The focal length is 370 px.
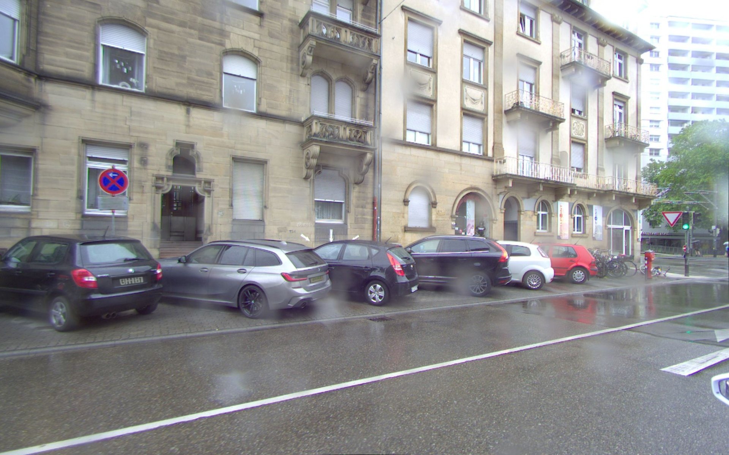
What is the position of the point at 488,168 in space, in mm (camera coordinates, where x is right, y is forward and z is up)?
(6382, 19740, 3111)

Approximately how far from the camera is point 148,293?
22.0 ft

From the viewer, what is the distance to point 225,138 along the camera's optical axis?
42.5 ft

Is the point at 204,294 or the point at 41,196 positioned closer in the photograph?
the point at 204,294

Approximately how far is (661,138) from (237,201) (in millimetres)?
91220

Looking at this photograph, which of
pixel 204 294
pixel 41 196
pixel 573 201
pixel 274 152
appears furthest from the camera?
pixel 573 201

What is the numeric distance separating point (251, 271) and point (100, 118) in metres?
7.93

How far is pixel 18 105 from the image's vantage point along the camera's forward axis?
32.9 ft

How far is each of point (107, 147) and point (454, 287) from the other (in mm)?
11372

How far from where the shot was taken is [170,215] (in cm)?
1464

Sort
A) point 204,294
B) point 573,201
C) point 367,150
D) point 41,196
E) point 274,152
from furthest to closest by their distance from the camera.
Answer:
point 573,201
point 367,150
point 274,152
point 41,196
point 204,294

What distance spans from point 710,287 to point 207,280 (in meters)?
54.9

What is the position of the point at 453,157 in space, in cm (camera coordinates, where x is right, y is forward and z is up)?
(426, 1842, 344)

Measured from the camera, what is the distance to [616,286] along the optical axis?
16.4 m

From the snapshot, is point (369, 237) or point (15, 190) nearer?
point (15, 190)

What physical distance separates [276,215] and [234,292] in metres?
6.61

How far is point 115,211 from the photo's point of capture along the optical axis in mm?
11521

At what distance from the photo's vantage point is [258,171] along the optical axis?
13.7 m

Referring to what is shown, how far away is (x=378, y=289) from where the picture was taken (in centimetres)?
889

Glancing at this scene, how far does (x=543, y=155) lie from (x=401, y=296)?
17.0m

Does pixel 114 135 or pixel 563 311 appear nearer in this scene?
pixel 114 135

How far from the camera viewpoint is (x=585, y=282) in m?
13.7

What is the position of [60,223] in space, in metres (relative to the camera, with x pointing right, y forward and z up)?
(-8.75, 10.66, 0.18)
